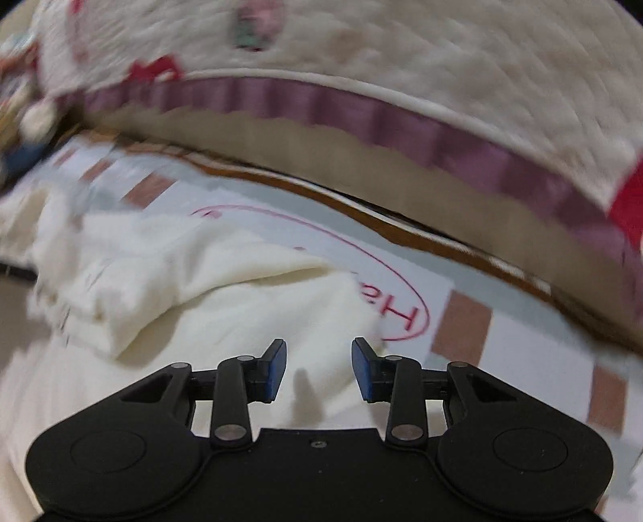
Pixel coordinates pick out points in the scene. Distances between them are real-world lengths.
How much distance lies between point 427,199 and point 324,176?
0.114 metres

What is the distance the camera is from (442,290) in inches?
10.74

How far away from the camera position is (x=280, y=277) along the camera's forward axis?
248mm

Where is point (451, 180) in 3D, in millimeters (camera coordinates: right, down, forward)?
(112, -83, 224)

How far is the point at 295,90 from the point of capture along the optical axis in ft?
0.786

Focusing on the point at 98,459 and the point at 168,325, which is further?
the point at 168,325

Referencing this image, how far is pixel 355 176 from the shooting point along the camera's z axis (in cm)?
28.6

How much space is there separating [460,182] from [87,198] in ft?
1.769

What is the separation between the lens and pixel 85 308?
0.248 m

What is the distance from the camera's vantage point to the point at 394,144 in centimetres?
23.0

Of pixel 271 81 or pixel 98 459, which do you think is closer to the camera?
pixel 98 459

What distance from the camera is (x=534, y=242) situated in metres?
0.214

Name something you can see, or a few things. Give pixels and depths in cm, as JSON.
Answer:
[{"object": "mauve-trimmed quilt", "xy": [401, 116], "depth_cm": 20.7}, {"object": "rumpled cream fabric garment", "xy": [209, 290], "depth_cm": 25.2}]

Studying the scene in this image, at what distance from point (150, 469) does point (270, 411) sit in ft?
0.529

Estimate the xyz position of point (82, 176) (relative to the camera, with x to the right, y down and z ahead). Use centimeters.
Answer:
(-47.6, -21.0, 44.1)

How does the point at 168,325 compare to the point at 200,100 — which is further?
the point at 200,100

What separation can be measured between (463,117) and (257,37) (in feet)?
0.655

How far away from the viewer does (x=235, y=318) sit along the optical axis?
0.233 metres
